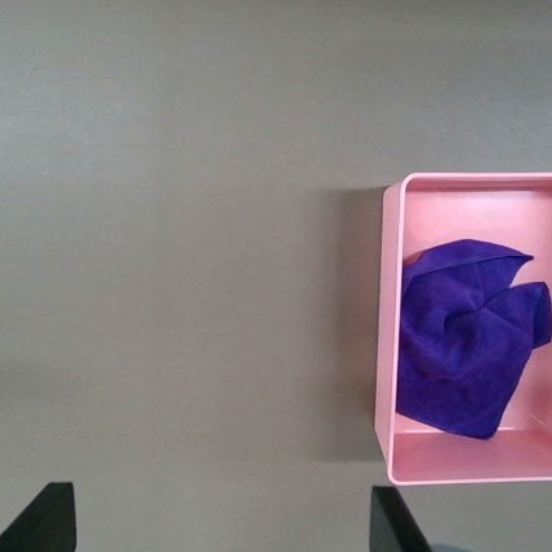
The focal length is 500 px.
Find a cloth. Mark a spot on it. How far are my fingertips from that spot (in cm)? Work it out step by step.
Where the fingertips would meet: at (228, 496), depth ≈ 16.4 cm
Cloth: at (470, 327), depth ≈ 56.9 cm
Ahead = object depth - fingertip depth = 56.9 - 16.4 = 40.5 cm
Right of the fingertips ≈ 24.8 cm
Down from the fingertips ≈ -4.4 cm
Total distance = √(ahead² + right² + down²) = √(40.5² + 24.8² + (-4.4)²) = 47.7 cm
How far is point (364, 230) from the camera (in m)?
0.573
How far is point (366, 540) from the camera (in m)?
0.663
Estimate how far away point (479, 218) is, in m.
0.573
